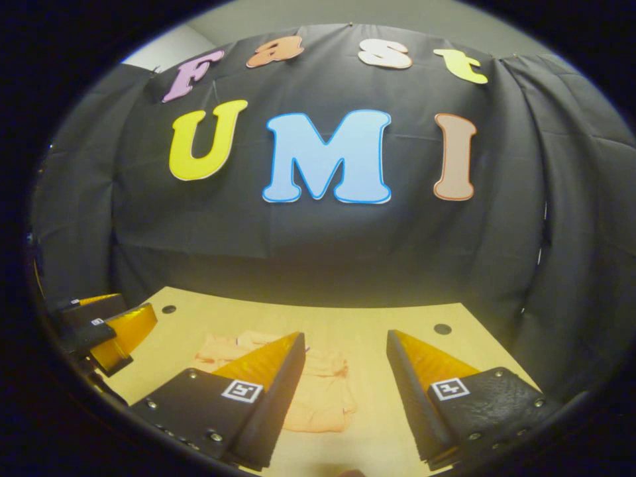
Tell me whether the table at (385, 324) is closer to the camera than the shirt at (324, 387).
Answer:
no
